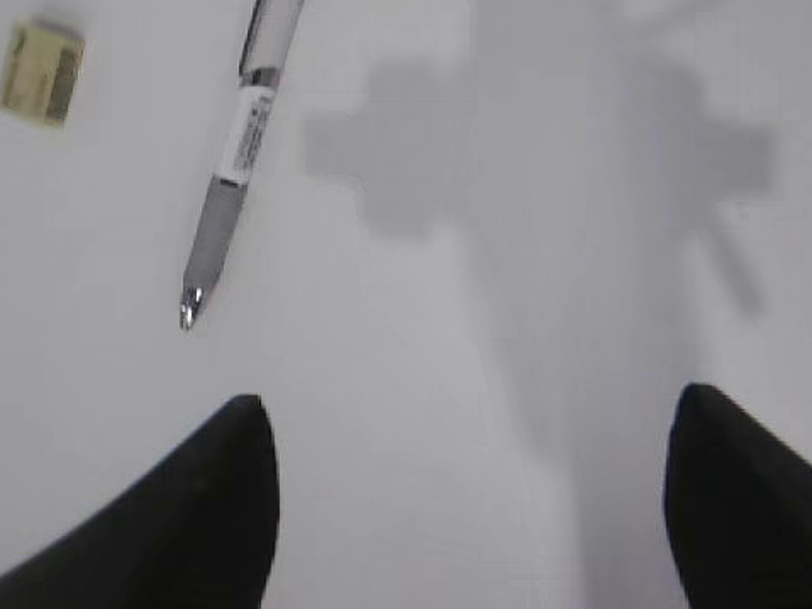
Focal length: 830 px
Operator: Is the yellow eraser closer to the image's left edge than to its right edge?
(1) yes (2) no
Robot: 1
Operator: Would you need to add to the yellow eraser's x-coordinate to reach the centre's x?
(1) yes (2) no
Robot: 1
